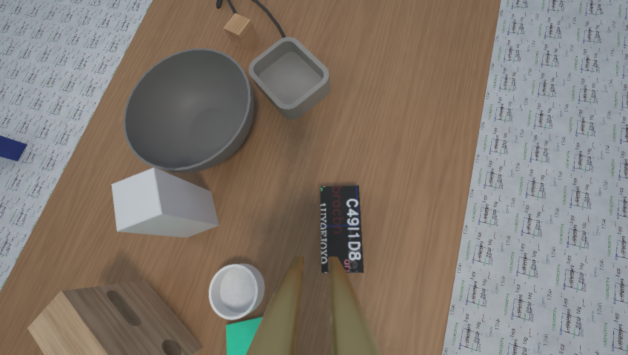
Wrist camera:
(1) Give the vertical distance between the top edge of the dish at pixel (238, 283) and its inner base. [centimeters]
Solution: around 2.2 centimetres
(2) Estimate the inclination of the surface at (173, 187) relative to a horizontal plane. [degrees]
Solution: around 90°
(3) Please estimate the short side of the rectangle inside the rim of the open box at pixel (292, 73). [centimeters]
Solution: around 7.0 centimetres
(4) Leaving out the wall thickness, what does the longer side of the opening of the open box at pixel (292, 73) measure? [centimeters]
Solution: around 8.8 centimetres
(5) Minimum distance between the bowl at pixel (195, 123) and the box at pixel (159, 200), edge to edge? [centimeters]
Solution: around 1.1 centimetres
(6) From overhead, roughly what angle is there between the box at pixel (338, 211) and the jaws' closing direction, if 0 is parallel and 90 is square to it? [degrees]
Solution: around 89°
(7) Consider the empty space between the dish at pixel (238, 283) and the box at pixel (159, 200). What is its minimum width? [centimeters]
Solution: around 5.6 centimetres
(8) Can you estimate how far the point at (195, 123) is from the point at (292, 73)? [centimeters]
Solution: around 16.2 centimetres
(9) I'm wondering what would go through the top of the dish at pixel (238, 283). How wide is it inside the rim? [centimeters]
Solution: around 5.3 centimetres
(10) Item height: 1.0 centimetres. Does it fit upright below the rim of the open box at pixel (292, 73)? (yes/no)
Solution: yes
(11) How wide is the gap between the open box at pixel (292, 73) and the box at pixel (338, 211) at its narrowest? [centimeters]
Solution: around 11.2 centimetres
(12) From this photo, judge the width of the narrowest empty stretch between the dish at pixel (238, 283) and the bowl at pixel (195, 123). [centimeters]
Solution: around 11.8 centimetres
